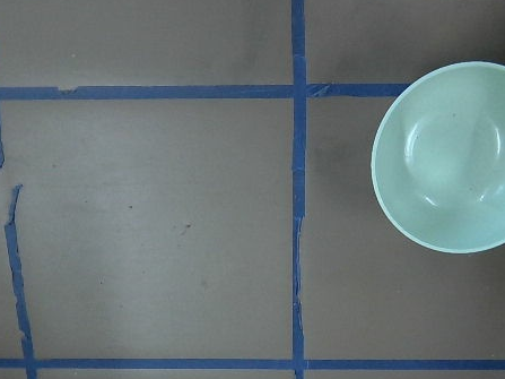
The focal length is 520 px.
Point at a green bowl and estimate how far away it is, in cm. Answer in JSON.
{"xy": [467, 164], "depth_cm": 41.8}
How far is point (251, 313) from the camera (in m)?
0.462
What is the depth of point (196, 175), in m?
0.430
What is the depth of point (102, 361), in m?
0.476
